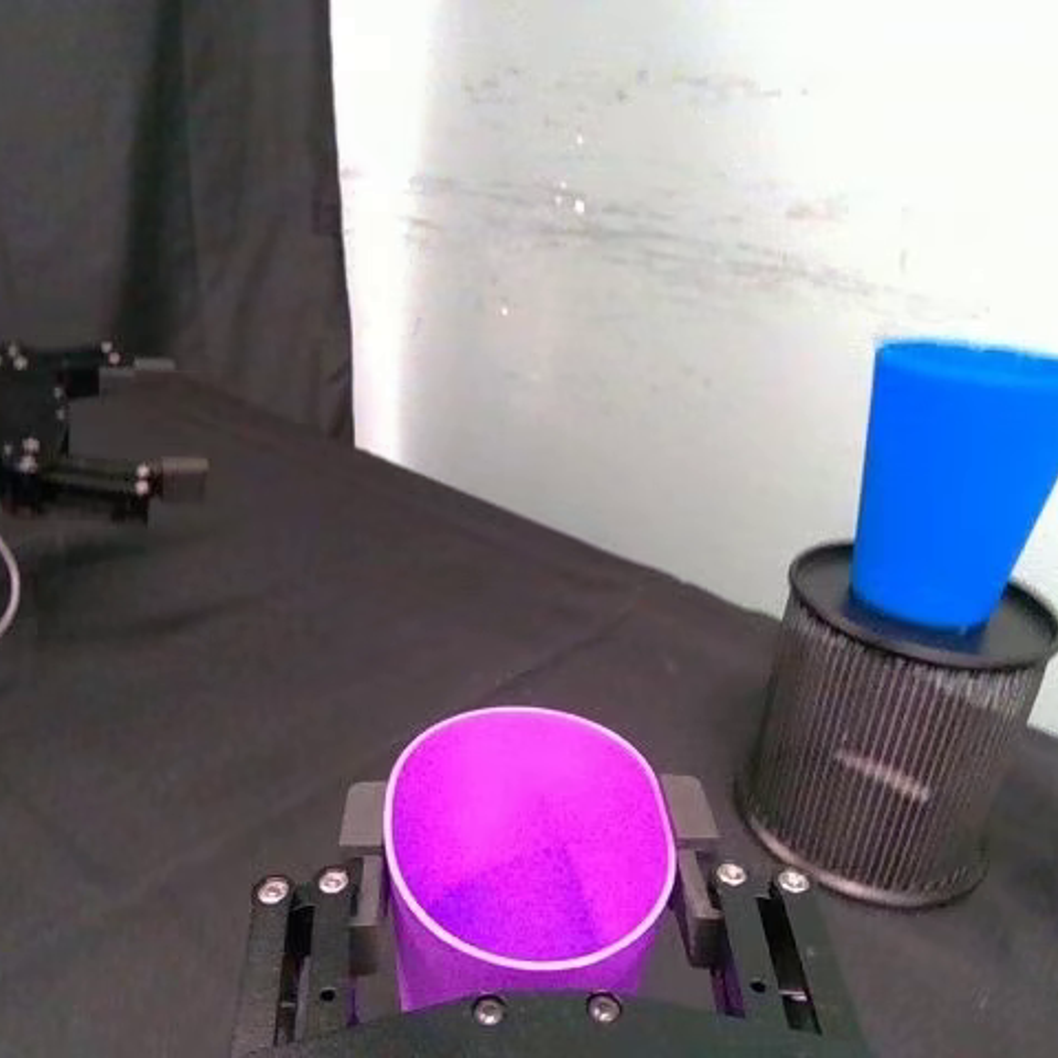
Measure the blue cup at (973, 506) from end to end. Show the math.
Real span ≈ 9.3 cm
Endpoints: (959, 629), (992, 349)
Span in the image = √((992 − 959)² + (629 − 349)²) = 282 px
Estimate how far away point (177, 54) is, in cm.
78.9
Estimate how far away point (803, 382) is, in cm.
71.7
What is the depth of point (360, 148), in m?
1.000
